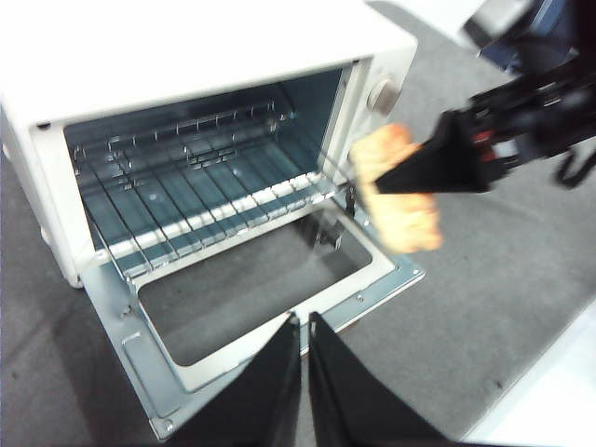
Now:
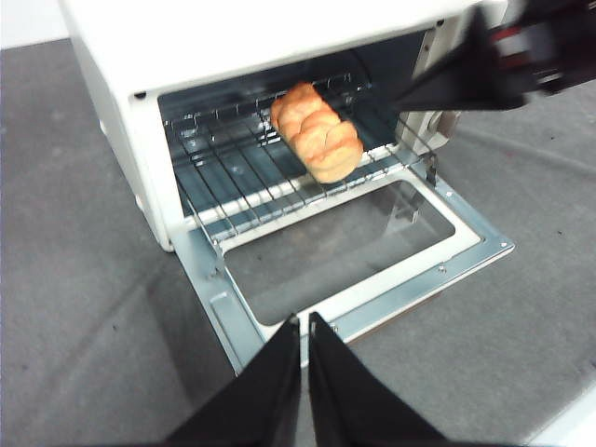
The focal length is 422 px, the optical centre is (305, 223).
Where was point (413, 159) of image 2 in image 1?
[333, 190]
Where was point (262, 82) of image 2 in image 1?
[183, 108]
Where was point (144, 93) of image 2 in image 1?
[48, 124]
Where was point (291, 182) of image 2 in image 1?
[211, 211]
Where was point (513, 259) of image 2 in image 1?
[424, 285]
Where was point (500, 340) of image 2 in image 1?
[414, 364]
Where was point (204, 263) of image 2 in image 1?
[116, 300]
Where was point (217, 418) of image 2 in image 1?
on the gripper
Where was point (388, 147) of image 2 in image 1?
[309, 177]
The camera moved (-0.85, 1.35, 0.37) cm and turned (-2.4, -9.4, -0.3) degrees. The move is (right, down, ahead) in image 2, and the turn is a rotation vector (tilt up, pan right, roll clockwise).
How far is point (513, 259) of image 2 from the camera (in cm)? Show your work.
Same point in image 1: (424, 285)
Lens distortion: small
With the camera's turn undone = (424, 285) rotated by (2.4, 9.4, 0.3) degrees = (502, 271)
Disparity in y = 271 - 259 = 12 px
Pixels from centre = 271 - 223 = 48 px
Depth = (focal length * move down - pixels from centre * move ahead) / disparity = (422 * 1.35 - 48 * 0.37) / 12 = (569.7 - 17.76) / 12 = 551.94 / 12 = 46.0 cm
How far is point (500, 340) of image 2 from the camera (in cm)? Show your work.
Same point in image 1: (414, 364)
Lens distortion: small
With the camera's turn undone = (414, 364) rotated by (2.4, 9.4, 0.3) degrees = (489, 353)
Disparity in y = 353 - 340 = 13 px
Pixels from centre = 353 - 223 = 130 px
Depth = (focal length * move down - pixels from centre * move ahead) / disparity = (422 * 1.35 - 130 * 0.37) / 13 = (569.7 - 48.1) / 13 = 521.6 / 13 = 40.1 cm
